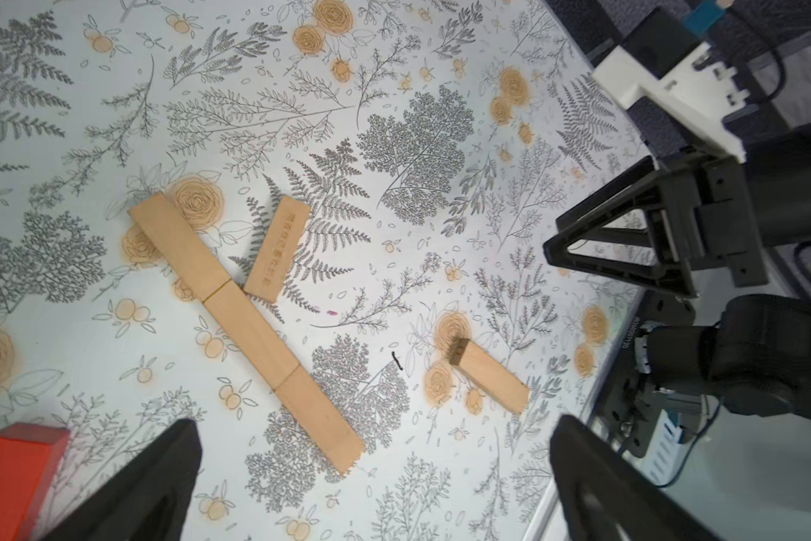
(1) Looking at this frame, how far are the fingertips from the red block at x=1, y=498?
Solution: About 21.4 cm from the red block at x=1, y=498.
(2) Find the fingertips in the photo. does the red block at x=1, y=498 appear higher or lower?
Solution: The red block at x=1, y=498 is lower in the photo.
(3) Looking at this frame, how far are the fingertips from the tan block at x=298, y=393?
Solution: About 17.5 cm from the tan block at x=298, y=393.
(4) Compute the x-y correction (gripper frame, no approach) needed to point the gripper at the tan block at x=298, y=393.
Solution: It's 5.0 cm to the left and 12.2 cm down.
